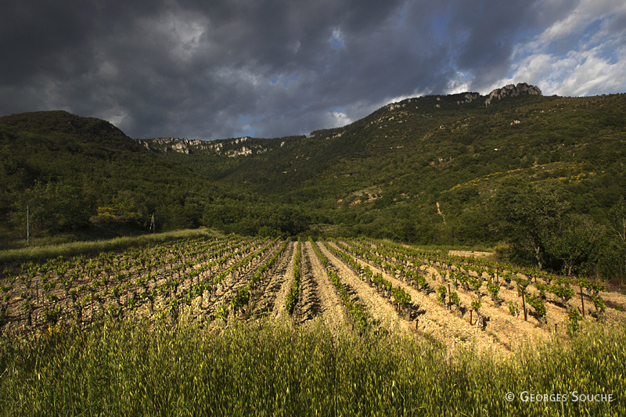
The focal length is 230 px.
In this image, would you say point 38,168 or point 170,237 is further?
point 38,168

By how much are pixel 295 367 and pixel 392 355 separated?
1423mm

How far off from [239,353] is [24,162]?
72.4m

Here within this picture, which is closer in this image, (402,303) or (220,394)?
(220,394)

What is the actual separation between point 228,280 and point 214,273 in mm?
2843

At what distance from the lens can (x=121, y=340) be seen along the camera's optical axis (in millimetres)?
3502

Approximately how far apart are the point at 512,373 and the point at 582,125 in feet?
309

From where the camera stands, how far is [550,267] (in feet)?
60.2

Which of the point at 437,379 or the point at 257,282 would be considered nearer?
the point at 437,379

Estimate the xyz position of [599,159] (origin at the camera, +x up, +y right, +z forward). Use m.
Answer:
(9.71, 57.24, 46.38)

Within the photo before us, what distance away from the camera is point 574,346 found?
3625 mm

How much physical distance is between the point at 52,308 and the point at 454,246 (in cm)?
4888

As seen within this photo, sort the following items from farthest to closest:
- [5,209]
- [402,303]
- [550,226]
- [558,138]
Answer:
[558,138] → [5,209] → [550,226] → [402,303]

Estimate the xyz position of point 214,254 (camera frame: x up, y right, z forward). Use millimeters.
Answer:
(-5389, -11554, 27047)

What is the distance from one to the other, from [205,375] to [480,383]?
328cm

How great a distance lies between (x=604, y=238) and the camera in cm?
1482

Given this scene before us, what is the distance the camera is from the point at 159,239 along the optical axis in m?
37.6

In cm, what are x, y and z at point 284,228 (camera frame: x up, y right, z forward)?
(-605, -849, 6888)

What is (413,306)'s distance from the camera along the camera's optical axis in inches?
422

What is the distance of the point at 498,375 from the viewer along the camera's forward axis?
2812 millimetres

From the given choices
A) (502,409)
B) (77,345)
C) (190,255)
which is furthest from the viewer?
(190,255)

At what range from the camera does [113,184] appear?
193ft

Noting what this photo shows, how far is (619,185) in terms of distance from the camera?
32312mm
